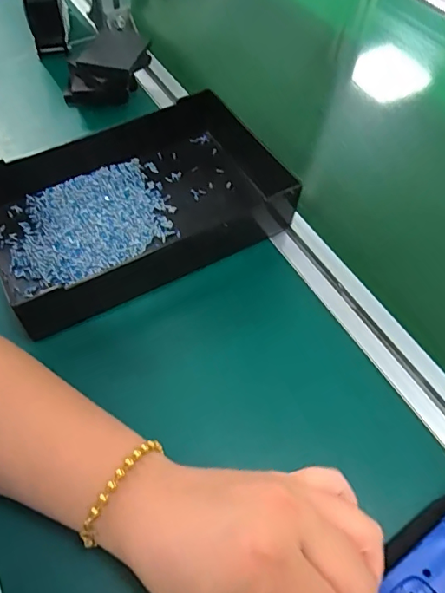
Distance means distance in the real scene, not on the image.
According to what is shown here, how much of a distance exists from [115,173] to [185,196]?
0.075 meters

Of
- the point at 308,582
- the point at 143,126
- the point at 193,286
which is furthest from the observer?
the point at 143,126

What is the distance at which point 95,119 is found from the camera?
58.1 centimetres

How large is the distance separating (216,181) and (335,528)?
338 mm

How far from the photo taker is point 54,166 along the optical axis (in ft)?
1.502

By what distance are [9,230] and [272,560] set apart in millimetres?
352

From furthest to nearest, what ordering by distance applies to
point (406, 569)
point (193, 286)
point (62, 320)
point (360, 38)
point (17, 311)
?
point (360, 38)
point (193, 286)
point (62, 320)
point (17, 311)
point (406, 569)

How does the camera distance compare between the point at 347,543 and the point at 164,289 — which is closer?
the point at 347,543

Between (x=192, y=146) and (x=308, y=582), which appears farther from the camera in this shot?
(x=192, y=146)

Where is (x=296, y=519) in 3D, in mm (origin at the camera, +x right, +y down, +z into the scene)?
(33, 102, 239)

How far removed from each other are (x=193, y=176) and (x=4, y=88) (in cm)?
30.4

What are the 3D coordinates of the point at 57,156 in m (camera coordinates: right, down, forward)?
(-0.155, -0.131, 0.450)

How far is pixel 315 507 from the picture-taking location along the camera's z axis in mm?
248

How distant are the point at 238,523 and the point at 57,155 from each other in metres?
0.355

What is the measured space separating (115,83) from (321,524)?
0.479m

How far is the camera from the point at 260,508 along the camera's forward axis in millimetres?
241

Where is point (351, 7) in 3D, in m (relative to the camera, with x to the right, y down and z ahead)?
(0.221, -0.503, 0.872)

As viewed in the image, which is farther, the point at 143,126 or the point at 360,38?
the point at 360,38

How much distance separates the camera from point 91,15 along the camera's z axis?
2.254 feet

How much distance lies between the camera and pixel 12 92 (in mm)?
609

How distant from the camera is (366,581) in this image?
0.807ft

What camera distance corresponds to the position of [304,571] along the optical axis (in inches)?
9.00

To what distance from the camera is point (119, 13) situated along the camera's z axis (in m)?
0.615
